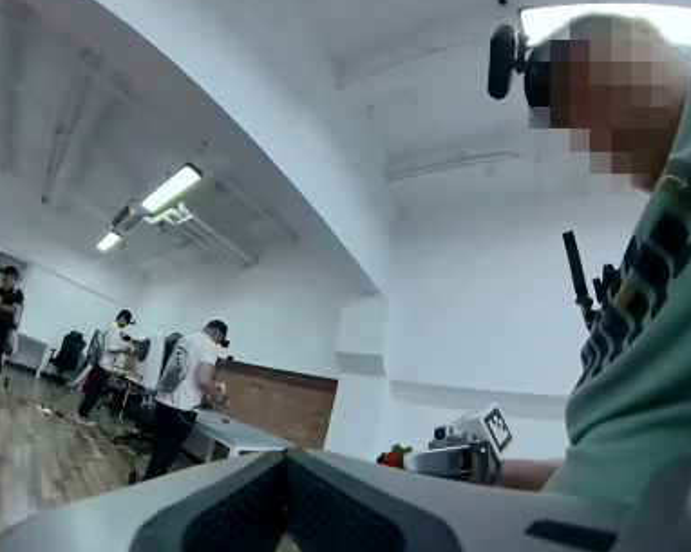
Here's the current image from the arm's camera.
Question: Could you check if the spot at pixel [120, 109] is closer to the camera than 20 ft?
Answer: yep

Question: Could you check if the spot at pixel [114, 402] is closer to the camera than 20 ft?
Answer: yep

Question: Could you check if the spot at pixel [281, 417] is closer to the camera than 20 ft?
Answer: yep

